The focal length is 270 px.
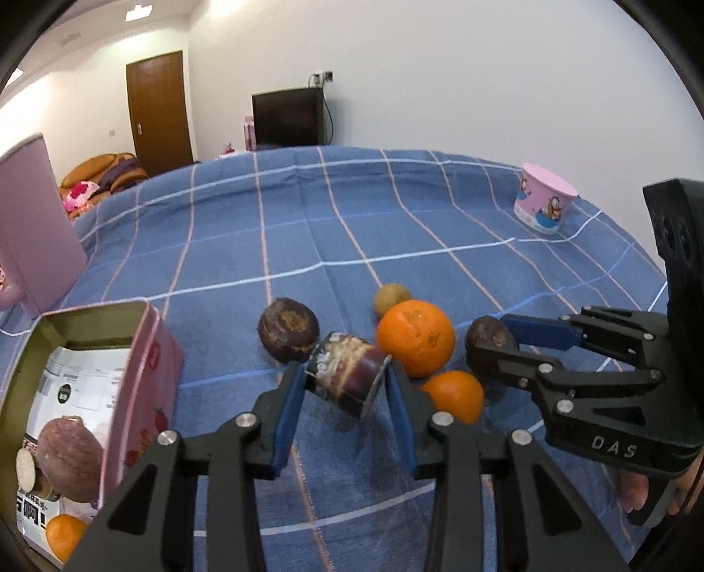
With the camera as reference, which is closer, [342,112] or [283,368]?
[283,368]

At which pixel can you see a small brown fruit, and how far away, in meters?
(390, 296), 0.175 meters

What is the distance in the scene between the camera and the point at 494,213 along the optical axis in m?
0.345

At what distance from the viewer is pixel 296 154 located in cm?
32.0

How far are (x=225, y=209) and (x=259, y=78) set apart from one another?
2.219 metres

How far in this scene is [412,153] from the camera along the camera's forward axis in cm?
35.5

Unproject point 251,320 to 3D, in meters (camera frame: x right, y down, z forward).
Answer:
(-0.065, 0.014, 0.182)

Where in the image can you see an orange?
[64, 534]

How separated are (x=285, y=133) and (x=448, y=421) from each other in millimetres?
1884

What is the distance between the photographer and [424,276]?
0.740 feet

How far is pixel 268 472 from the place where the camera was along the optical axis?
0.216 feet

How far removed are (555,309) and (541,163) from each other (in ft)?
3.079

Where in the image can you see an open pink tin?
(132, 365)

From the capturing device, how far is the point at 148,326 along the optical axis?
0.396 feet

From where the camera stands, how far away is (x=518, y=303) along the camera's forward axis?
20.0 centimetres

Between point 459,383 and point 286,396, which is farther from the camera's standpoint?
point 459,383

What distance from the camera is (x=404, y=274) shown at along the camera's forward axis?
0.226 meters

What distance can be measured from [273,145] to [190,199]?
1.710 metres

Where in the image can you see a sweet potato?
(67, 458)

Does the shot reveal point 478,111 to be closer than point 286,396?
No

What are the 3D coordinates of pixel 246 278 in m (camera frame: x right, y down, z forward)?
(-0.083, -0.019, 0.217)
